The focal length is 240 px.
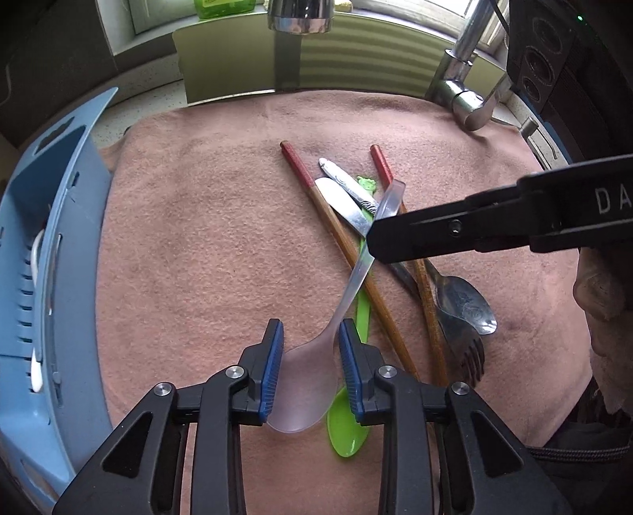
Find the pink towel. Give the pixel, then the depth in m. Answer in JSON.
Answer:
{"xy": [198, 237], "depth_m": 0.139}

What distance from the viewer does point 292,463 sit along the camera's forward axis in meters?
0.100

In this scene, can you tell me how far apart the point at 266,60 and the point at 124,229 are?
0.749ft

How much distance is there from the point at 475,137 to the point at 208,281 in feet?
0.967

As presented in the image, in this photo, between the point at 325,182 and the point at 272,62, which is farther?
the point at 272,62

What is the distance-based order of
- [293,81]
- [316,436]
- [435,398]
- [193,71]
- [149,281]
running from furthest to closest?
[293,81] → [193,71] → [149,281] → [316,436] → [435,398]

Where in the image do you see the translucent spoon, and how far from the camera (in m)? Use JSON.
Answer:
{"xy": [312, 380], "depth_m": 0.115}

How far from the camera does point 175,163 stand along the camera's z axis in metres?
0.158

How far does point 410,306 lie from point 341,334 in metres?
0.051

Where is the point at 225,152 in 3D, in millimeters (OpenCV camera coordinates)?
(-65, -82, 160)

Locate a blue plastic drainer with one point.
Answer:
[51, 245]

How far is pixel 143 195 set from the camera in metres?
0.149

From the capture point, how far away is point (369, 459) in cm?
10.3

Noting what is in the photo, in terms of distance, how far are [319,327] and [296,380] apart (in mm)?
31

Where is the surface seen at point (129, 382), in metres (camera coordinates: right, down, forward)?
(-0.115, 0.074, 0.107)

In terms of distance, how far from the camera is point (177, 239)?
0.138 m

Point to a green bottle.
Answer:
(225, 8)

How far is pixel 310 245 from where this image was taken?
0.465 feet

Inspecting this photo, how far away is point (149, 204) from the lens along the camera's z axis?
14.6 cm

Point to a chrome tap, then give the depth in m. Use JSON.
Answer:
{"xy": [470, 109], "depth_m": 0.179}

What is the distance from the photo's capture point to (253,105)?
0.189 metres

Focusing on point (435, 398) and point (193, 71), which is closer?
point (435, 398)
